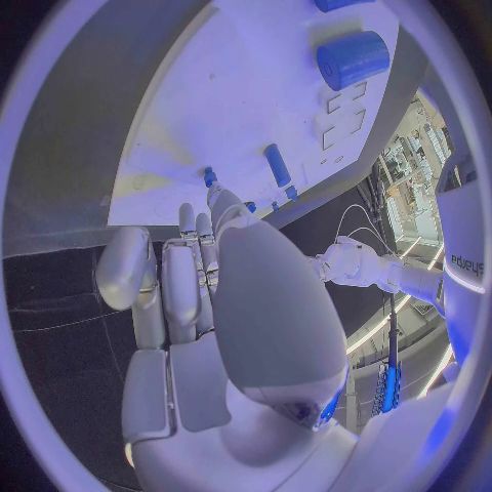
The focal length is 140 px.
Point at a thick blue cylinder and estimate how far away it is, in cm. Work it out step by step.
Pixel: (272, 153)
Edge pixels: (269, 146), (285, 183)
Span in pixels = sqrt((285 - 269)^2 + (183 - 146)^2) = 40 px
Physical span ≈ 4.0 cm
Distance from the camera = focal length * physical span / span in pixels = 140 * 4.0 / 40 = 14.0 cm
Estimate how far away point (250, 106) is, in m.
0.095
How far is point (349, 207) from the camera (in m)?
0.600
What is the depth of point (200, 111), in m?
0.083
